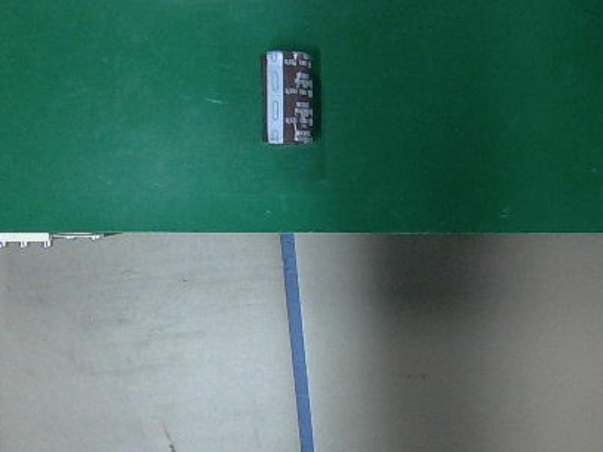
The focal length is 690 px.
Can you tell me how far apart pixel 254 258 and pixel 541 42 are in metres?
0.243

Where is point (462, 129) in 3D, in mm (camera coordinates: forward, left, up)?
(428, -101, 60)

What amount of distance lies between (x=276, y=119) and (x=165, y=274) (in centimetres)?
16.1

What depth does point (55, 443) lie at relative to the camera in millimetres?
525

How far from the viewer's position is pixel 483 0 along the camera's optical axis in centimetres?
42.4

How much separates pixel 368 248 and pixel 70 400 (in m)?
0.252

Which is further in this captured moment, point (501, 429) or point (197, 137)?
point (501, 429)

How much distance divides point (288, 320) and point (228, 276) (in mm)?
55

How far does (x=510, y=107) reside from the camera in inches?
16.75

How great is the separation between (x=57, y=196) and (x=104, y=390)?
16.2cm

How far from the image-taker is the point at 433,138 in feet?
1.411

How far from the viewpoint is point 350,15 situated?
1.408ft

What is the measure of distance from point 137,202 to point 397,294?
7.71 inches

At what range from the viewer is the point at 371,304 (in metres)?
0.504

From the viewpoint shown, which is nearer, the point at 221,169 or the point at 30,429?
the point at 221,169

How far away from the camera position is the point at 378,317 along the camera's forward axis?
1.655 ft

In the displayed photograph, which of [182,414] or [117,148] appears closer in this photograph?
[117,148]

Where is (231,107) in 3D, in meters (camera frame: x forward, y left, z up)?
(0.436, 0.043, 0.073)

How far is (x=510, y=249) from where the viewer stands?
0.496 m

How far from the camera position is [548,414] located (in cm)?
50.3

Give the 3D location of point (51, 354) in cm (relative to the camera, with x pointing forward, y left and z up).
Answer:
(52.0, 18.7, -9.7)
